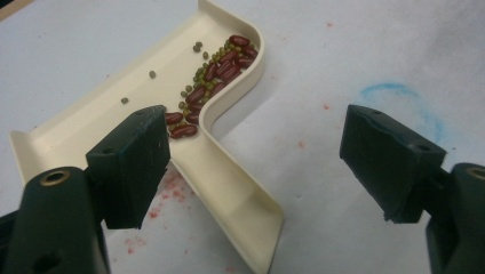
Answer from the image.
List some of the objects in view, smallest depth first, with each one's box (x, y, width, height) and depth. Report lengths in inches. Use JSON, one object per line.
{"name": "cream plastic tray", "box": [10, 0, 274, 273], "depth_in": 5.1}
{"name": "red kidney bean", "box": [170, 124, 28, 15], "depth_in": 6.3}
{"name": "red kidney bean", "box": [185, 113, 14, 11], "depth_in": 6.4}
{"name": "red kidney bean", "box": [189, 103, 15, 10], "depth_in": 6.5}
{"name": "red kidney bean", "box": [165, 112, 18, 12], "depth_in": 6.5}
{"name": "red kidney bean", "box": [185, 86, 21, 19], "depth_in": 6.7}
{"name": "red kidney bean", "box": [221, 65, 19, 17], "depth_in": 6.8}
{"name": "red kidney bean", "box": [234, 57, 20, 11], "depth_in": 6.8}
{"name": "red kidney bean", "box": [216, 61, 17, 15], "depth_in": 6.8}
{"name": "red kidney bean", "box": [241, 46, 18, 13], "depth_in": 6.9}
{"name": "red kidney bean", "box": [218, 50, 20, 14], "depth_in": 6.9}
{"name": "red kidney bean", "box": [205, 63, 12, 18], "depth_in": 6.9}
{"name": "red kidney bean", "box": [229, 35, 20, 12], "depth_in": 7.0}

